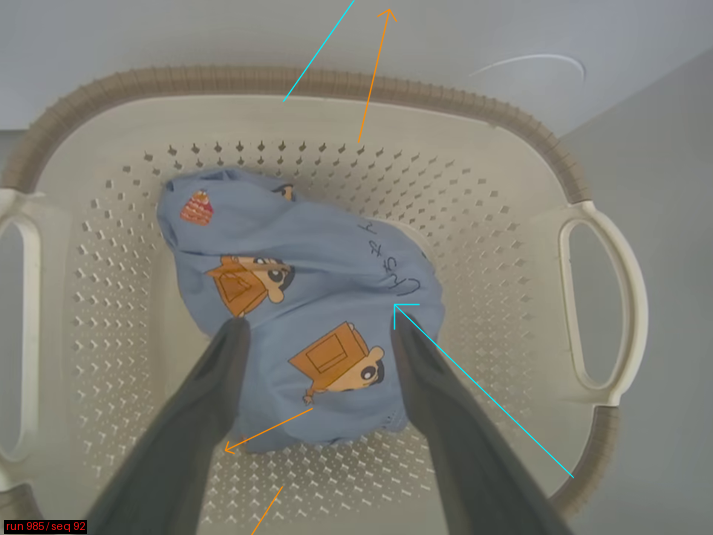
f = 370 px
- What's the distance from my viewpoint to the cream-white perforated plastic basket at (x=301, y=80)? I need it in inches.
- 6.7in
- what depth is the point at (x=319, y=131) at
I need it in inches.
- 7.8in
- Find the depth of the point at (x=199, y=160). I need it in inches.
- 7.7in
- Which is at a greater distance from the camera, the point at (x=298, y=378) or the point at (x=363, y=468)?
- The point at (x=363, y=468)
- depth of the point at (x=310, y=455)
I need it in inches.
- 9.3in
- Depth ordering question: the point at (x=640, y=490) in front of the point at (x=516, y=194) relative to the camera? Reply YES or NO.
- NO
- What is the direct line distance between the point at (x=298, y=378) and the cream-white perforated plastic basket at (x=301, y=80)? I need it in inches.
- 5.8in
